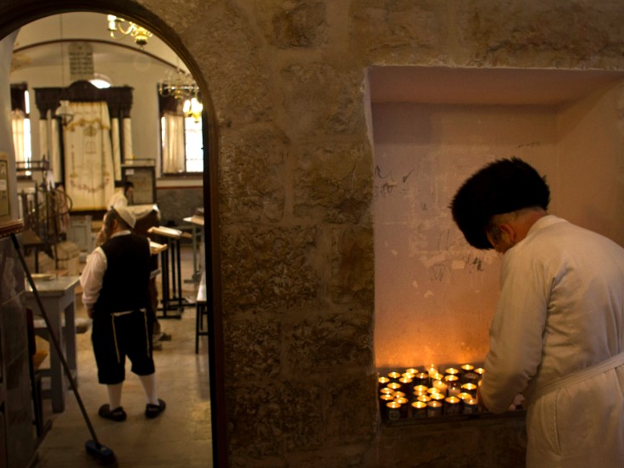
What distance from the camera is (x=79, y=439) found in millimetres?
3855

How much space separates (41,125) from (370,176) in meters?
14.4

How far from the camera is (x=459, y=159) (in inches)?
107

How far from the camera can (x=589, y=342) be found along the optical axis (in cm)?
158

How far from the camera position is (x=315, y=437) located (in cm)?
204

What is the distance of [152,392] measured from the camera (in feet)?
14.2

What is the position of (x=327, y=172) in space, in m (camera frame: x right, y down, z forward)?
(0.05, -0.21, 1.99)

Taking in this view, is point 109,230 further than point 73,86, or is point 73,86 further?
point 73,86

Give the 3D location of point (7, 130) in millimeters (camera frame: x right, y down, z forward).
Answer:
(-1764, -601, 3386)

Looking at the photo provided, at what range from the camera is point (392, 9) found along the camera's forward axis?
1984 millimetres

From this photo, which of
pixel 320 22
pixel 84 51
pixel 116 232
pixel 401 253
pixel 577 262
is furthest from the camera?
pixel 84 51

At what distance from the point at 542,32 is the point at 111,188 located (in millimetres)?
13873

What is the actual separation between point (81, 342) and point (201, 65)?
16.8 feet

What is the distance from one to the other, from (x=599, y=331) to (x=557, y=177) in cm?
131

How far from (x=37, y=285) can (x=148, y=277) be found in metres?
0.82

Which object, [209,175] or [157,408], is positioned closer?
[209,175]

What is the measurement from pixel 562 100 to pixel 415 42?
38.1 inches

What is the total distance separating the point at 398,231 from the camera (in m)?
2.69

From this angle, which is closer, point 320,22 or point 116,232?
point 320,22

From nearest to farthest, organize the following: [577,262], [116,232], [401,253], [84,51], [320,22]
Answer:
[577,262] < [320,22] < [401,253] < [116,232] < [84,51]

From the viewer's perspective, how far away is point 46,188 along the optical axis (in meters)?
10.1

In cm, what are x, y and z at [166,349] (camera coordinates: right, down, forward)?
(-147, 117, 593)

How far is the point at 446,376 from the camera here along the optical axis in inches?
101
